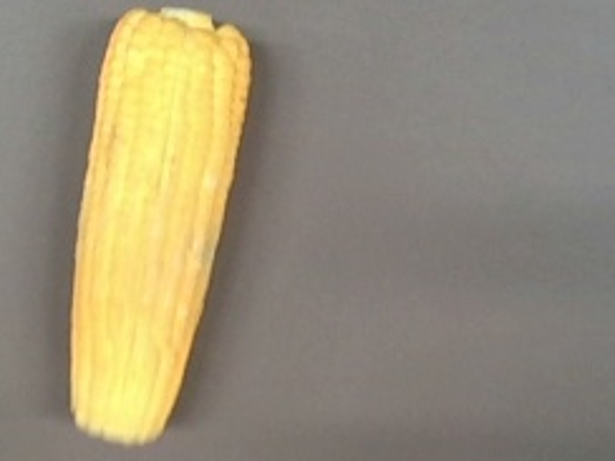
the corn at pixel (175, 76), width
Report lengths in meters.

About 0.048 meters, judging by the image.

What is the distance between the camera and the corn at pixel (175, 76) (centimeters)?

Around 31.5 centimeters.

